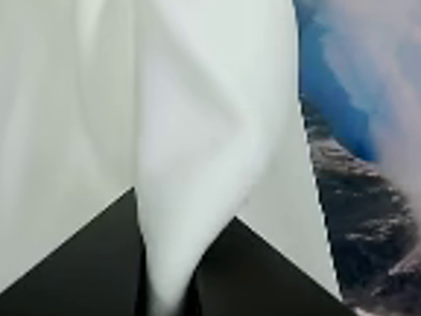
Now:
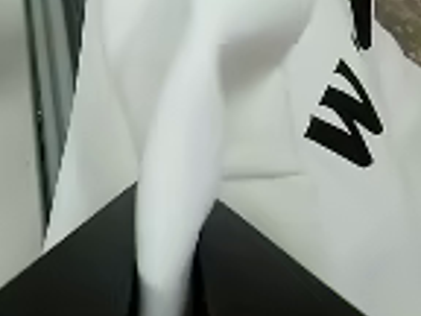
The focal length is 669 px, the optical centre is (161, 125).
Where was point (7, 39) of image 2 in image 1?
out of view
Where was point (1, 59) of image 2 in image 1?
out of view
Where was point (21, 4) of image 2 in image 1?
out of view
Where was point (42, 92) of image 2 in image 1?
out of view
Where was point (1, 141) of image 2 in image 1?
out of view
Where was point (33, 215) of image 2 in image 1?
out of view
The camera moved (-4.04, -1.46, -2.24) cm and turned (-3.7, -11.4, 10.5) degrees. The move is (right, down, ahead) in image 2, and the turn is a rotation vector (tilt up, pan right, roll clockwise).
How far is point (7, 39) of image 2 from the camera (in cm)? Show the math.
Match in image 1: out of view, so can't triangulate
Estimated depth ≈ 74.6 cm
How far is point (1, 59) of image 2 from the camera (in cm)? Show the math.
Match in image 1: out of view, so can't triangulate
Estimated depth ≈ 72.7 cm
